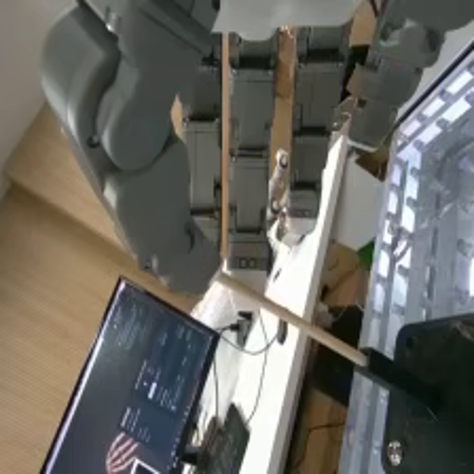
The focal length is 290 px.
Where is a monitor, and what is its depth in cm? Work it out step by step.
Pixel: (134, 403)
Opposite edges: (80, 374), (194, 421)
Size in the image = sqrt((194 - 80)**2 + (421 - 374)**2) = 123 px
Real size ~ 33.1 cm
Depth = focal length * real size / size in the image = 290 * 33.1 / 123 = 78.0 cm
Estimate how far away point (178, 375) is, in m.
0.81
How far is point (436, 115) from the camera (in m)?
0.26
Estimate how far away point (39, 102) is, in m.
2.43
